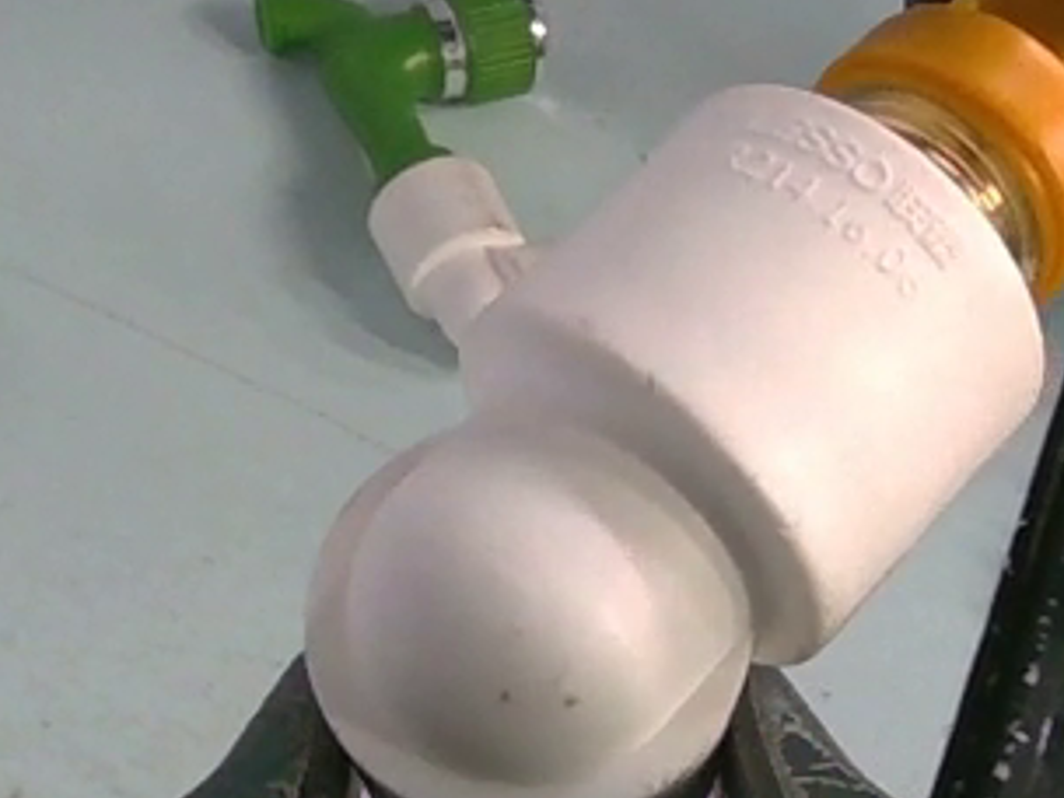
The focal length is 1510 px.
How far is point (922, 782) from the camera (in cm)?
39.9
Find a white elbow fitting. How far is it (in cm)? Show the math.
Position in the image: (750, 369)
Edge pixels: (460, 332), (830, 636)
Apparent size = √((830 - 460)² + (636 - 332)²) = 479 px
Actual size ≈ 3.5 cm
Distance from the camera = focal length × actual size / apparent size = 1510 × 3.5 / 479 = 11.0 cm
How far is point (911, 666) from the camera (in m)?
0.416
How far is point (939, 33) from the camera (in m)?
0.121
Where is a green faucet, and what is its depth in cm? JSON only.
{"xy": [453, 47], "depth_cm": 45.1}
